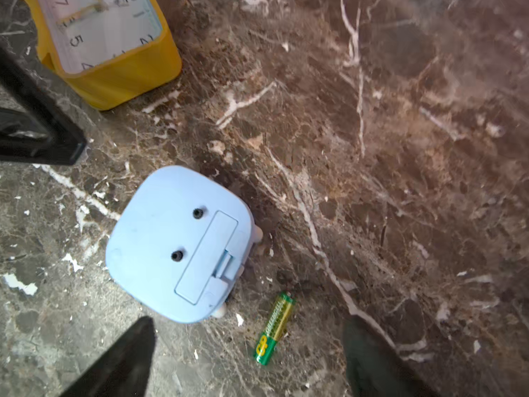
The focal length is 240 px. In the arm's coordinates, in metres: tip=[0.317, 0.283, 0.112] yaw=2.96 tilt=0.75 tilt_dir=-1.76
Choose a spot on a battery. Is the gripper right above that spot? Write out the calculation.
Battery: pixel (284, 305)
Spot straight below the gripper: (247, 296)
Offset right in the picture ≈ 0.027 m
Offset up in the picture ≈ -0.004 m
Picture right, in the arm's axes = (cos(yaw), sin(yaw)) = (cos(2.96), sin(2.96)) = (-0.984, 0.181)
Picture up, in the arm's axes = (-sin(yaw), cos(yaw)) = (-0.181, -0.984)
Move = offset right * picture right + offset up * picture up = 0.027 * (-0.984, 0.181) + (-0.004) * (-0.181, -0.984) = (-0.026, 0.009) m
Target = tip + move = (0.317, 0.283) + (-0.026, 0.009) = (0.291, 0.292) m
Length of the move = sqrt((-0.026)^2 + 0.009^2) = 0.028 m
Lined up (within 0.02 m)? 0.028 >= 0.02, so no
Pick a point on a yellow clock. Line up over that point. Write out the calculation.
Yellow clock: pixel (107, 47)
Spot straight below the gripper: (247, 296)
Offset right in the picture ≈ -0.125 m
Offset up in the picture ≈ 0.192 m
Picture right, in the arm's axes = (cos(yaw), sin(yaw)) = (cos(2.96), sin(2.96)) = (-0.984, 0.181)
Picture up, in the arm's axes = (-sin(yaw), cos(yaw)) = (-0.181, -0.984)
Move = offset right * picture right + offset up * picture up = -0.125 * (-0.984, 0.181) + 0.192 * (-0.181, -0.984) = (0.088, -0.212) m
Target = tip + move = (0.317, 0.283) + (0.088, -0.212) = (0.405, 0.071) m
Length of the move = sqrt(0.088^2 + (-0.212)^2) = 0.230 m
Lined up to begin with (within 0.02 m)? 0.230 >= 0.02, so no
